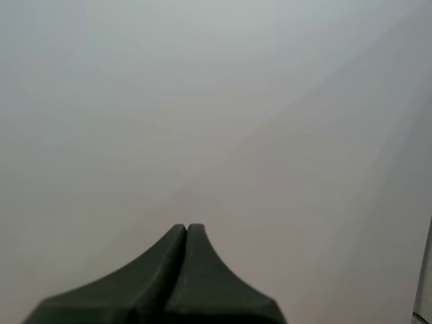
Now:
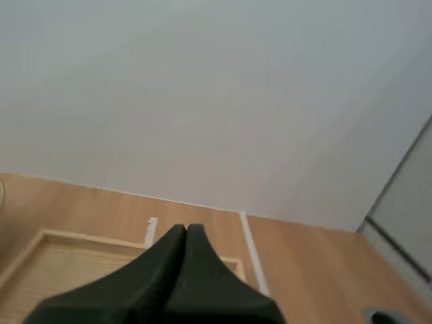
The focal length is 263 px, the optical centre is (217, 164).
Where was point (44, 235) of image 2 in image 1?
out of view
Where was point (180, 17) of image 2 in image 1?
[175, 192]
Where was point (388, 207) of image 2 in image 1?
out of view
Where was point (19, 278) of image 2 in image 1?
out of view
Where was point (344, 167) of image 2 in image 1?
[367, 273]
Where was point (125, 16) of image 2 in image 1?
[130, 204]
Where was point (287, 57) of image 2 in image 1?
[276, 197]
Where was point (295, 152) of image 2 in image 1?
[312, 271]
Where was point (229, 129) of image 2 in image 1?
[243, 267]
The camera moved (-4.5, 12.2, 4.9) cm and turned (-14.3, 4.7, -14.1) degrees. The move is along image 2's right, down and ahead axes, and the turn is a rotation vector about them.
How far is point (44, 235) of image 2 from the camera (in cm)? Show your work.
Same point in image 1: out of view, so can't triangulate
Estimated depth ≈ 31.3 cm
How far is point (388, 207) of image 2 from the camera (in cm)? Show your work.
Same point in image 1: out of view, so can't triangulate
Estimated depth ≈ 50.7 cm
